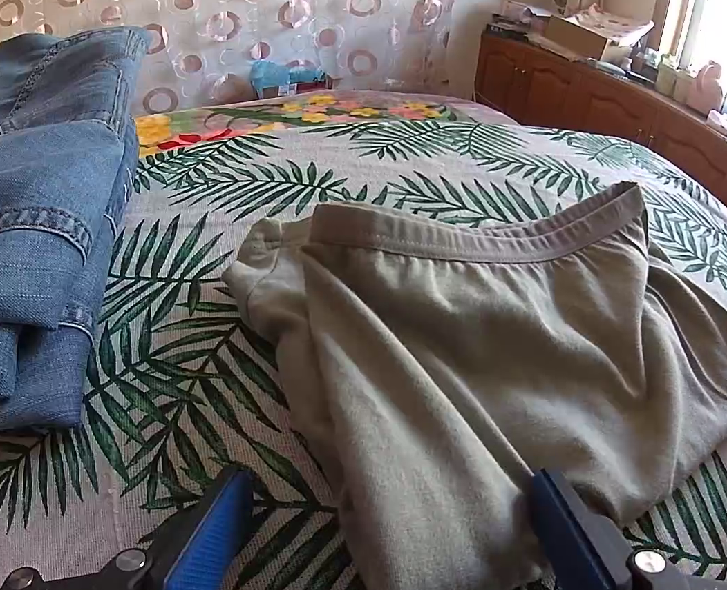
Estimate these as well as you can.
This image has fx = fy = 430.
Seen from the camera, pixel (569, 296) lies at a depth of 4.9 in.
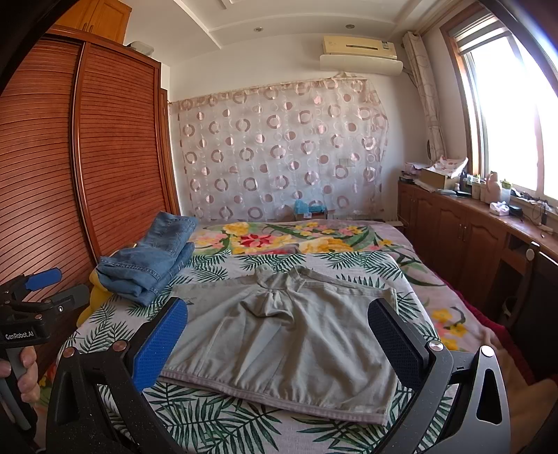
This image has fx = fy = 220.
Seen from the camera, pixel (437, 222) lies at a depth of 51.9 in.
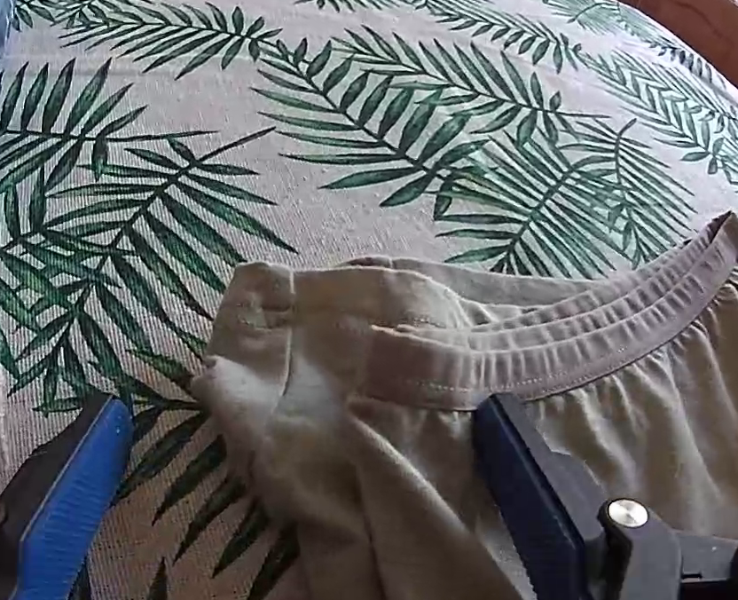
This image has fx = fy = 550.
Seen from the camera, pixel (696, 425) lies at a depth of 5.3 in.
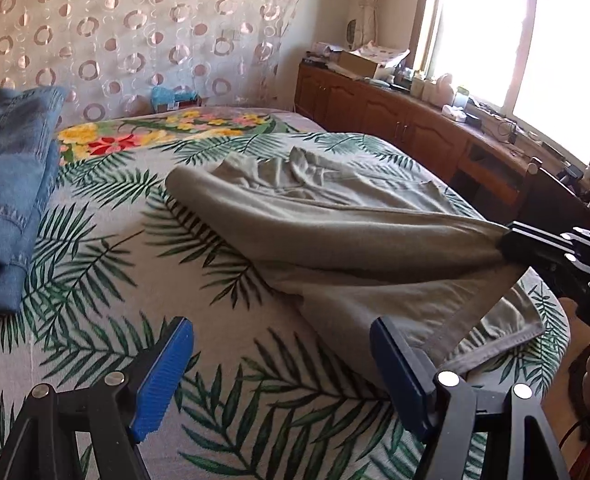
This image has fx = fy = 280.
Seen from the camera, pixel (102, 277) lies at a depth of 6.5 in.
